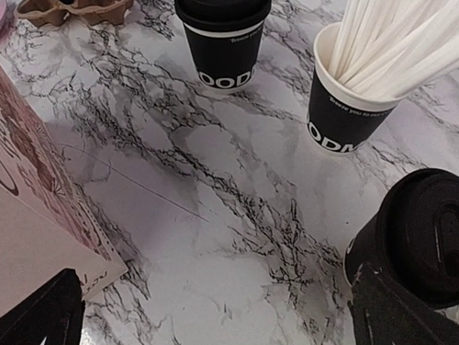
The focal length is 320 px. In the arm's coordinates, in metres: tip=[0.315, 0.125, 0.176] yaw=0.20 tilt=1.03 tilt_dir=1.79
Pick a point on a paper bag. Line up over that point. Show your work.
Paper bag: pixel (11, 220)
Where the gripper would land: (221, 304)
Gap right in the image ≈ -0.087 m
Gap up in the image ≈ 0.022 m
Image right, in the arm's axes = (cos(yaw), sin(yaw)) = (cos(0.20), sin(0.20)) = (0.980, 0.199)
Image up, in the arm's axes = (-sin(yaw), cos(yaw)) = (-0.199, 0.980)
Move = gap right × image right + gap up × image up = -0.087 × (0.980, 0.199) + 0.022 × (-0.199, 0.980) = (-0.090, 0.004) m
Goal = tip + move = (0.315, 0.125) + (-0.090, 0.004) = (0.225, 0.129) m
Length of the move = √((-0.090)² + 0.004²) = 0.090 m
Lined up before the move (within 0.02 m)? 0.090 ≥ 0.02, so no
